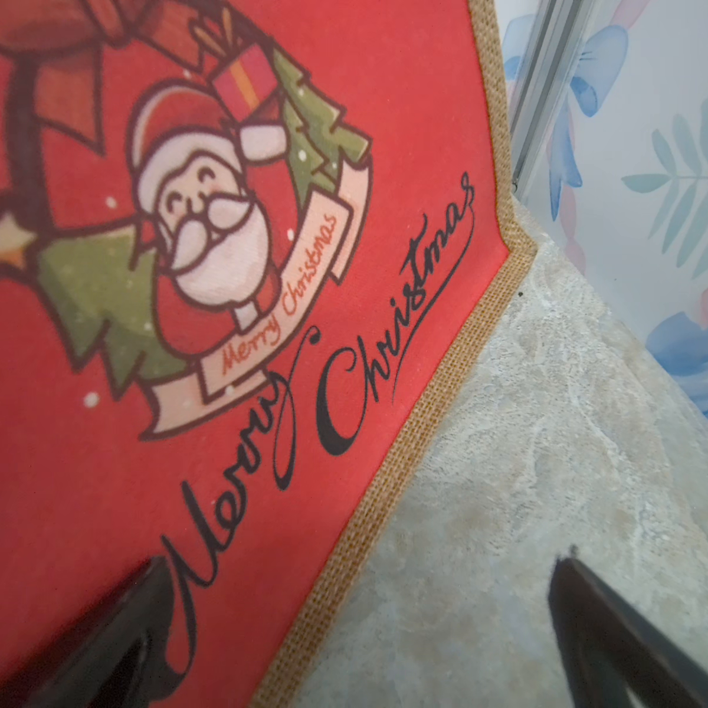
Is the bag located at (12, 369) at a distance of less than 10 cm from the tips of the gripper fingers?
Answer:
yes
